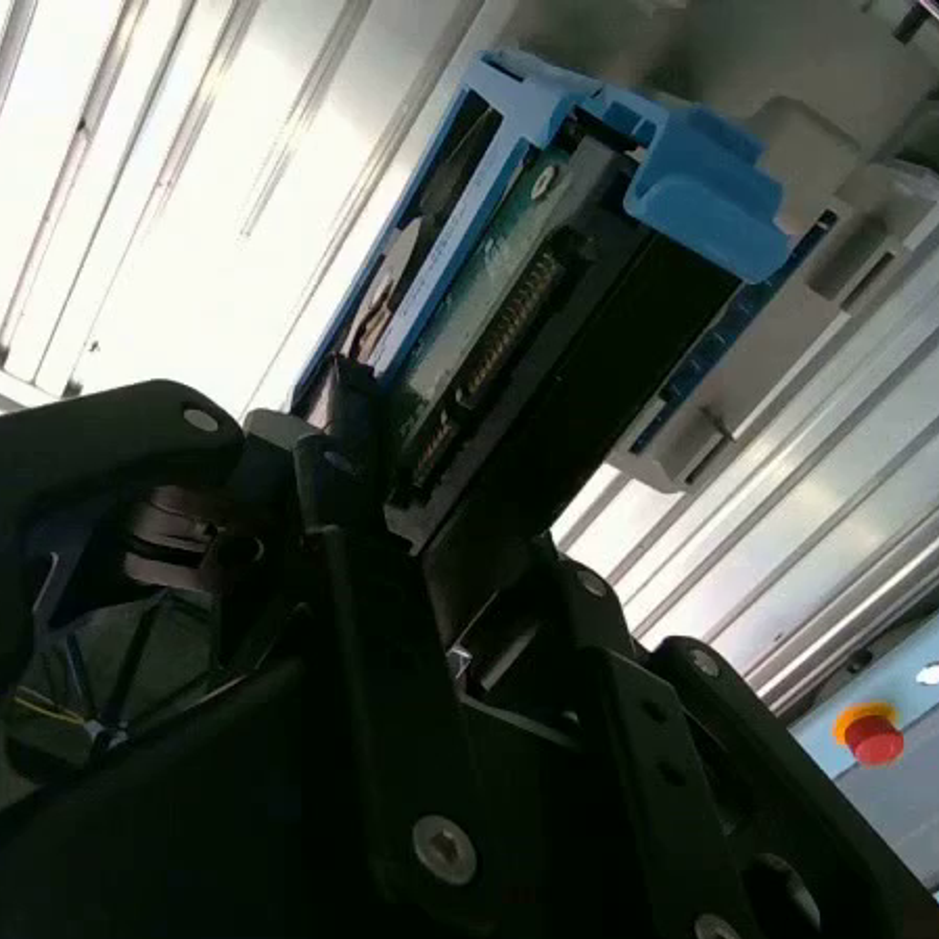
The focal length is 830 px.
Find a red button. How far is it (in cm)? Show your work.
Pixel: (873, 737)
Endpoints: (855, 722), (893, 760)
Apparent size = sqrt((893 - 855)^2 + (760 - 722)^2) = 54 px
Physical size ≈ 3.1 cm
Distance from the camera = focal length * physical size / apparent size = 830 * 3.1 / 54 = 47.6 cm
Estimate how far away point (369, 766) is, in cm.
6.9
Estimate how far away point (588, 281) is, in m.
0.11
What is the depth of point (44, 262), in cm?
40.3
